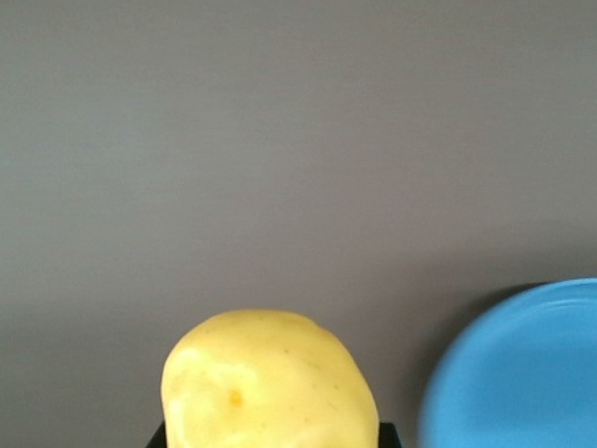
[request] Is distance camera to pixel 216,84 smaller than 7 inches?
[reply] Nope.
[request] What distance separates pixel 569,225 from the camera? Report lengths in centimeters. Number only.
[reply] 32.0
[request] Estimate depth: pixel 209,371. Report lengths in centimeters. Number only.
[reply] 13.2
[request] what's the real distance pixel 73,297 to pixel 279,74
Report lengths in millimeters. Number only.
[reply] 209
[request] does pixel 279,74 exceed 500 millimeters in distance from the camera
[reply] Nope.
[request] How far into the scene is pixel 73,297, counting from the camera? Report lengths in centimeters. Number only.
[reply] 36.2
